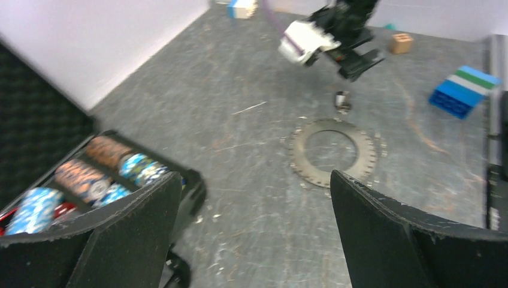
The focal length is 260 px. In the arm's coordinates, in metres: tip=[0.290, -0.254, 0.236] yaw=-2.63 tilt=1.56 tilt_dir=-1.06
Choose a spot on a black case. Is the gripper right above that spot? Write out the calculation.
Black case: at (48, 130)
Spot straight below the gripper: (278, 272)
Error right in the picture ≈ -0.339 m
Error up in the picture ≈ 0.189 m
Picture right, in the arm's axes = (cos(yaw), sin(yaw)) = (cos(-2.63), sin(-2.63)) = (-0.872, -0.490)
Picture up, in the arm's axes = (-sin(yaw), cos(yaw)) = (0.490, -0.872)
Move = error right * picture right + error up * picture up = -0.339 * (-0.872, -0.490) + 0.189 * (0.490, -0.872) = (0.388, 0.001) m
Target = tip + move = (0.290, -0.254) + (0.388, 0.001) = (0.678, -0.253) m
Distance to move = sqrt(0.388^2 + 0.001^2) = 0.388 m
Lined up (within 0.02 m)? 0.388 >= 0.02, so no
